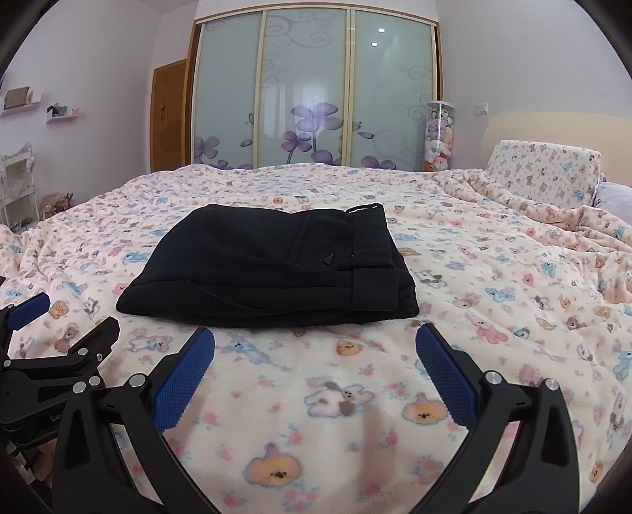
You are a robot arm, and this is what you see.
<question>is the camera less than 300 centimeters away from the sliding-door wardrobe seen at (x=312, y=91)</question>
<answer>yes</answer>
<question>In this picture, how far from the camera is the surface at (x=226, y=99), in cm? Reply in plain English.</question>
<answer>Along the camera's viewing axis, the surface at (x=226, y=99) is 190.9 centimeters out.</answer>
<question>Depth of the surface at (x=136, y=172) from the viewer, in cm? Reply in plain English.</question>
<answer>Seen from the camera, the surface at (x=136, y=172) lies at a depth of 250.8 centimeters.</answer>
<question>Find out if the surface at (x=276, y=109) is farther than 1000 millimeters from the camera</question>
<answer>yes</answer>
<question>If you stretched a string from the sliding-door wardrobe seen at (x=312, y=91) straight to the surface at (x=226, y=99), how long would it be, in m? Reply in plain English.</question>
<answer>A string stretched from the sliding-door wardrobe seen at (x=312, y=91) to the surface at (x=226, y=99) would measure 0.846 meters.</answer>
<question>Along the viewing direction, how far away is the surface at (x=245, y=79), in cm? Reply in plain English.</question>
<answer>The camera sees the surface at (x=245, y=79) at a depth of 181.2 centimeters.</answer>
